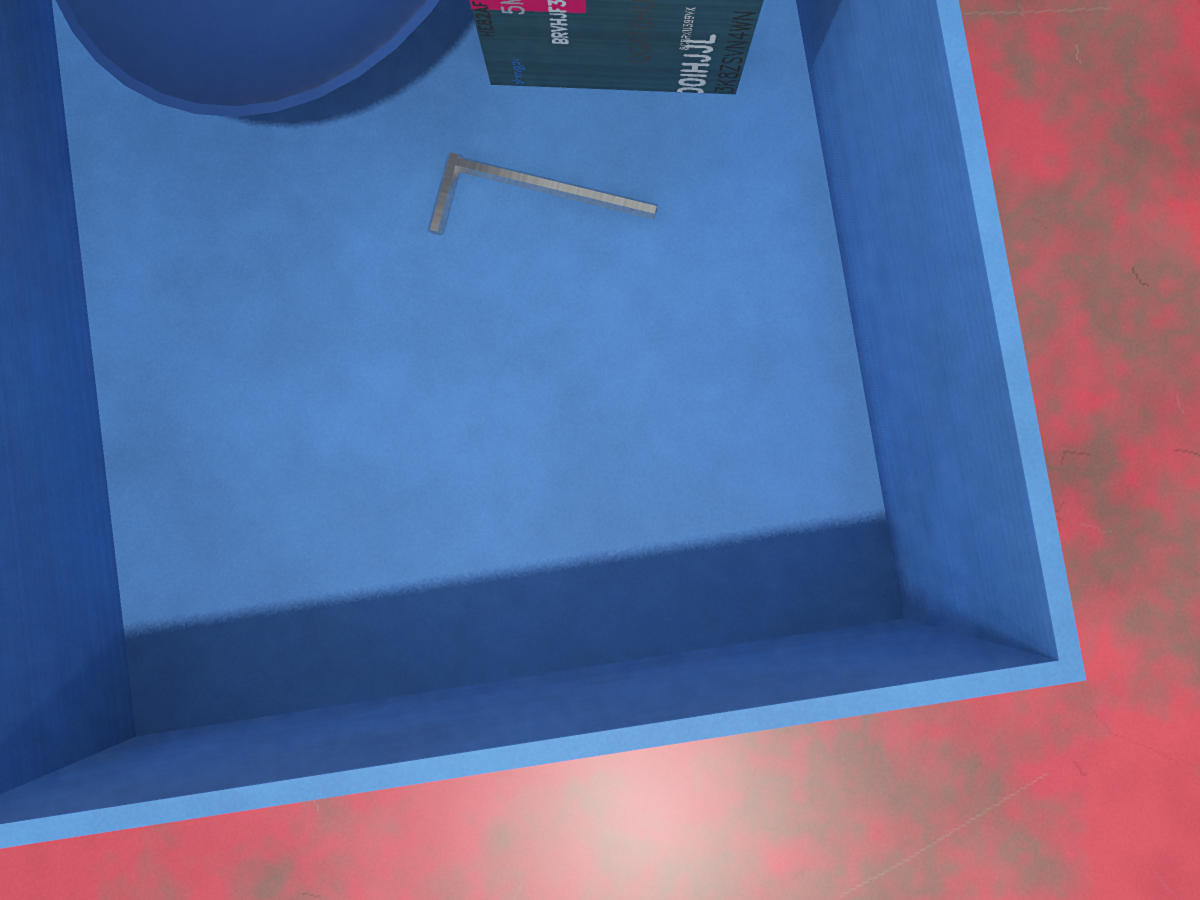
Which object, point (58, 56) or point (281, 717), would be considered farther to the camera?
point (58, 56)

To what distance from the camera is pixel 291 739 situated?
280 mm

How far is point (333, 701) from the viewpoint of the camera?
0.340 m

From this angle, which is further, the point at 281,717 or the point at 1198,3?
the point at 1198,3

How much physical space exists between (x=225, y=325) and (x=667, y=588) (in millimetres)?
170

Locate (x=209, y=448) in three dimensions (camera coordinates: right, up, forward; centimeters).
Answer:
(-12.8, 0.0, 34.7)

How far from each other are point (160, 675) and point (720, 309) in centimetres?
21.8

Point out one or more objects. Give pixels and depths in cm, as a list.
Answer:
- hex key (526, 182): 34.9 cm

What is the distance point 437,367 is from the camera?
0.349 m

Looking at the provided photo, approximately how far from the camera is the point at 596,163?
1.161 ft

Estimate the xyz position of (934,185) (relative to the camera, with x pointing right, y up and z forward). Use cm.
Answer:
(8.1, 6.4, 25.5)

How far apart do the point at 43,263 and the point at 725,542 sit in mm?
231

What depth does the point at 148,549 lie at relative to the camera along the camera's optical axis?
0.344m

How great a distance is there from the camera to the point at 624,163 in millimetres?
354

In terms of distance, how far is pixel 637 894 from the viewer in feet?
1.107

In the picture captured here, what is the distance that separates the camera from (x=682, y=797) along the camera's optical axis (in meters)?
0.340

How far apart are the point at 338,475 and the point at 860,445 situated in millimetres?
171
